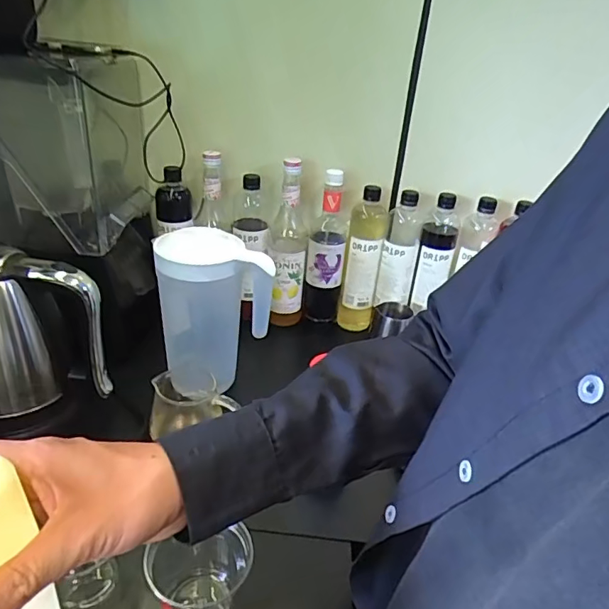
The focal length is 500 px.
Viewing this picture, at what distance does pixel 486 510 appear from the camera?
25.9 centimetres

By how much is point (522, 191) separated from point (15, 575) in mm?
915

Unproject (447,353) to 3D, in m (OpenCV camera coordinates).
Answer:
(0.110, 0.038, 0.383)

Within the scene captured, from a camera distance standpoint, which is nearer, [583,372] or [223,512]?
[583,372]

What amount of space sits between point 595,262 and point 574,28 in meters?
0.892

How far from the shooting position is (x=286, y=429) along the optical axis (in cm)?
32.5

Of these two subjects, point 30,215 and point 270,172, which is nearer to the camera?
point 30,215

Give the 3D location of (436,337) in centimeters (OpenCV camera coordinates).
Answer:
(10.4, 2.6, 39.4)

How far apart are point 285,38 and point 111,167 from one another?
0.356 metres

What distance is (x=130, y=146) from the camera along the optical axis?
2.676 feet

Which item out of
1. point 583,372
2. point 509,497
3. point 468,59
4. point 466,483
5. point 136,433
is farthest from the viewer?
point 468,59

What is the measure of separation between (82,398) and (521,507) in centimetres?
62.8

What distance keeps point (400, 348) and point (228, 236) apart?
15.09 inches

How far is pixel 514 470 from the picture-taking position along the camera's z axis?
9.49 inches

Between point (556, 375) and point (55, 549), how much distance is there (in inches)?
9.98

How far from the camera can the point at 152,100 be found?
2.338ft

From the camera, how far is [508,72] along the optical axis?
2.922 feet

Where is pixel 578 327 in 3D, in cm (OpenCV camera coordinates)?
(12.1, 1.0, 22.0)

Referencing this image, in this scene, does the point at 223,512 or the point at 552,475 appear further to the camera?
the point at 223,512

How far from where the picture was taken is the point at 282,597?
0.513 meters

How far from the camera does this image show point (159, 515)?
0.277 meters

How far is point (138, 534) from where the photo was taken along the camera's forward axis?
10.60 inches

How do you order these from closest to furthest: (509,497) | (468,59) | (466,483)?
(509,497)
(466,483)
(468,59)
